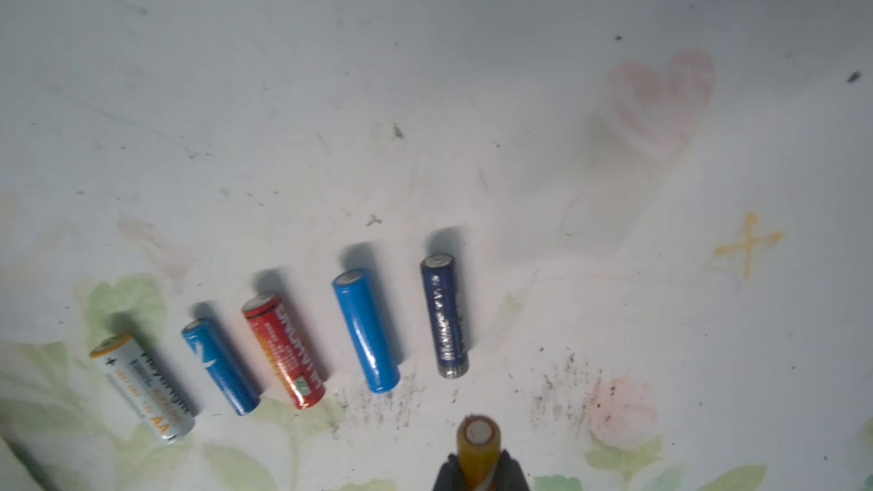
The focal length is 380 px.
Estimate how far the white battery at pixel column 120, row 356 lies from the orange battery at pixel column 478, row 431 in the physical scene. 0.157m.
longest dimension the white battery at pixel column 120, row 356 0.049m.
